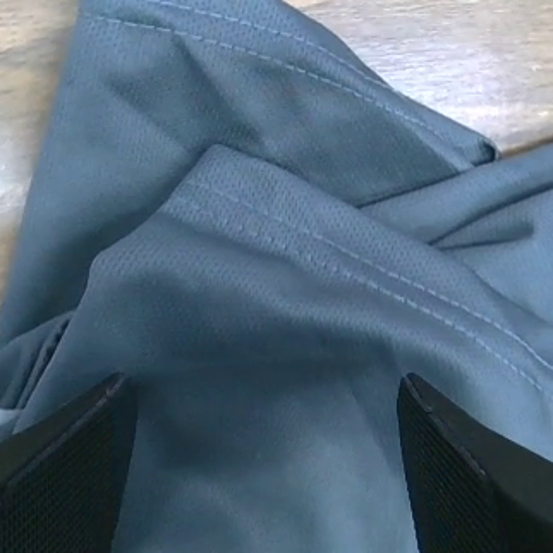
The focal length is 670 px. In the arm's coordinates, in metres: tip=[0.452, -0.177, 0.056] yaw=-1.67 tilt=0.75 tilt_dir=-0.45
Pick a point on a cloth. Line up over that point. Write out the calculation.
Cloth: at (265, 236)
Going straight down, the gripper lands at: (250, 375)
Offset right in the picture ≈ 0.004 m
Offset up in the picture ≈ 0.034 m
Picture right, in the arm's axes = (cos(yaw), sin(yaw)) = (cos(-1.67), sin(-1.67)) = (-0.099, -0.995)
Picture up, in the arm's axes = (-sin(yaw), cos(yaw)) = (0.995, -0.099)
Move = offset right × picture right + offset up × picture up = 0.004 × (-0.099, -0.995) + 0.034 × (0.995, -0.099) = (0.033, -0.007) m
Goal = tip + move = (0.452, -0.177) + (0.033, -0.007) = (0.485, -0.184) m
Length of the move = √(0.033² + (-0.007)²) = 0.034 m
Lined up to begin with (within 0.02 m)? 0.034 ≥ 0.02, so no
